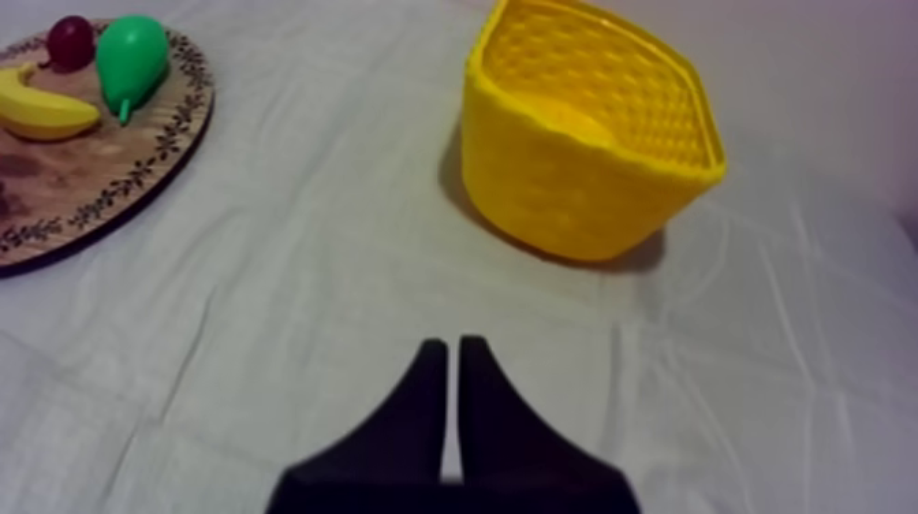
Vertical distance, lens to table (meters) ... 0.26
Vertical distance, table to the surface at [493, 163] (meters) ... 0.06
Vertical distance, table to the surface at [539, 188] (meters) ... 0.06
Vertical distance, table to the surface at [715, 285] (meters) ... 0.00
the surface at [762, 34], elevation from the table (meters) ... 0.12
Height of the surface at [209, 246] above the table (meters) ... 0.00
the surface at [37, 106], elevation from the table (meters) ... 0.03
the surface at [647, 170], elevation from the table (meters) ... 0.10
